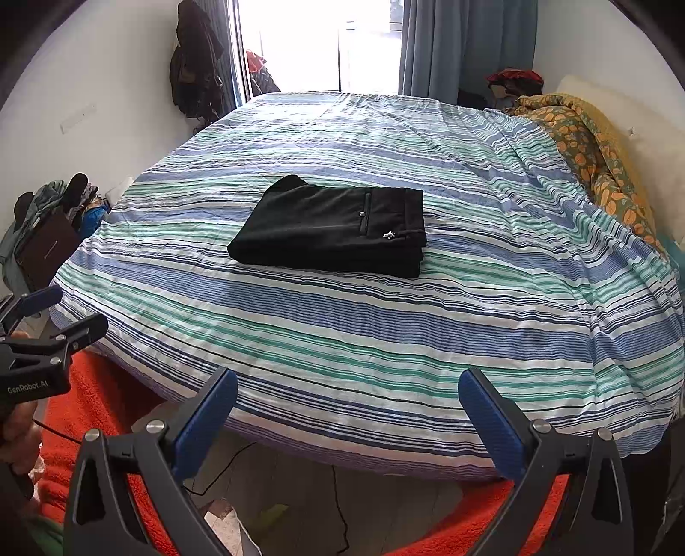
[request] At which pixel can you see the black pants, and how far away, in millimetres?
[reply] <332, 227>, 437 mm
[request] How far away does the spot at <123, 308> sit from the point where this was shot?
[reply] The spot at <123, 308> sits about 368 mm away.
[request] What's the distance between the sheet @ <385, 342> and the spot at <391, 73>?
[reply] Around 2594 mm, point to point.
